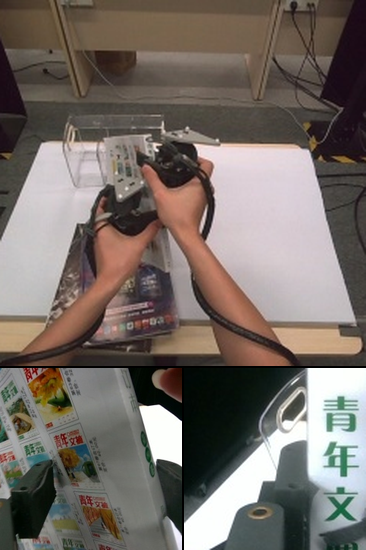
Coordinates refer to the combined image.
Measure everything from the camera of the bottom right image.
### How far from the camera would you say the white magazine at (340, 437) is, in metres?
It's 0.090 metres away.

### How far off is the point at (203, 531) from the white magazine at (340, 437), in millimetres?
Approximately 405 millimetres.

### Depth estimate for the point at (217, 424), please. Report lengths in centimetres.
115.3 centimetres or so.

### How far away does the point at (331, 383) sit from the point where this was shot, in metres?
About 0.088 metres.

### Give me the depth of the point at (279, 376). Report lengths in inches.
It's 54.0 inches away.

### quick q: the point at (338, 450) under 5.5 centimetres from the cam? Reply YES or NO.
NO

